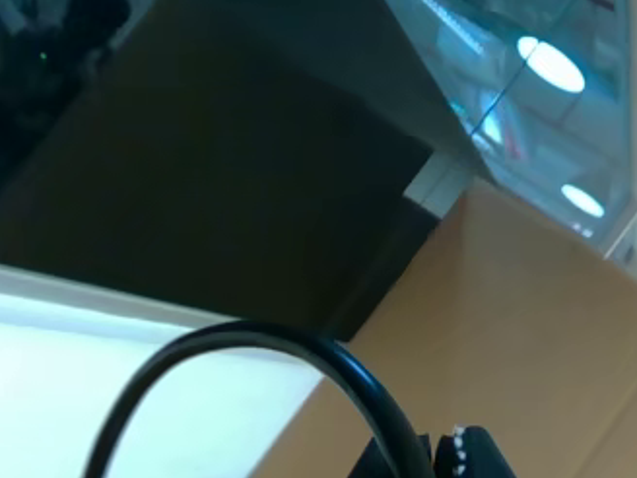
Query: Pixel (x=0, y=395) closer than pixel (x=235, y=168)?
Result: yep
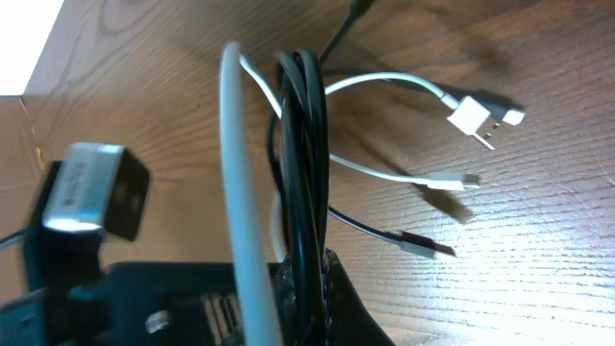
Query: Pixel (x=301, y=98) closer than pixel (x=585, y=240)?
Result: yep
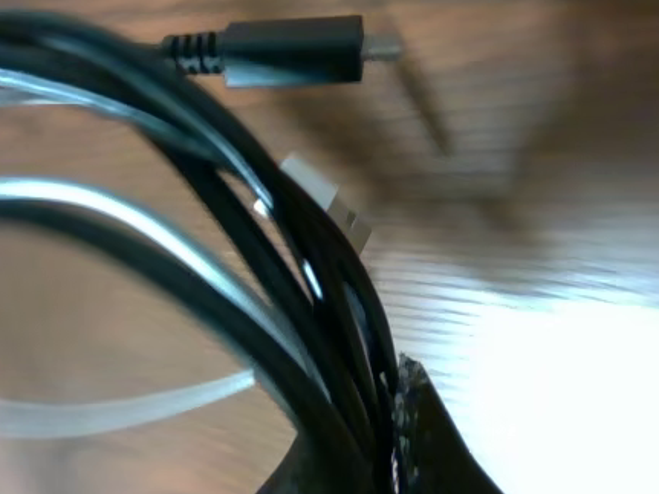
Query: Pixel (x=29, y=418) closer than pixel (x=196, y=5)?
Result: nope
